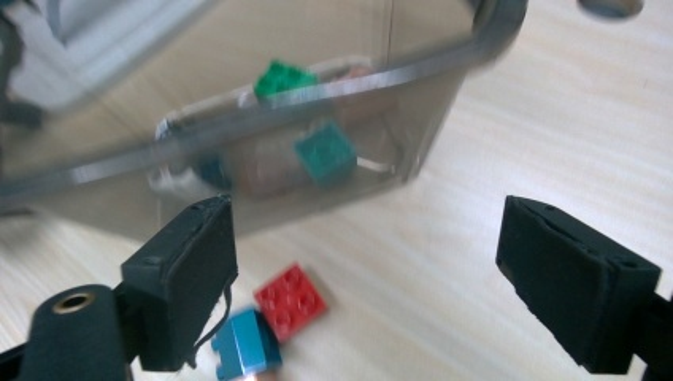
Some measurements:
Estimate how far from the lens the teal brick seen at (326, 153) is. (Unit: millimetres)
Estimated at 167 millimetres.
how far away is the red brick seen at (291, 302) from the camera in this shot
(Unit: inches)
7.6 inches from the camera.
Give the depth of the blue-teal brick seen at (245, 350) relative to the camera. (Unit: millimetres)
It's about 174 millimetres away.
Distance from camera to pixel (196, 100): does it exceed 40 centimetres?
no
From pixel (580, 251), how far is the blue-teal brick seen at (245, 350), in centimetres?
I get 15.8 centimetres.
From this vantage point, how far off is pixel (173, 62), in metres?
It's roughly 0.319 metres from the lens.
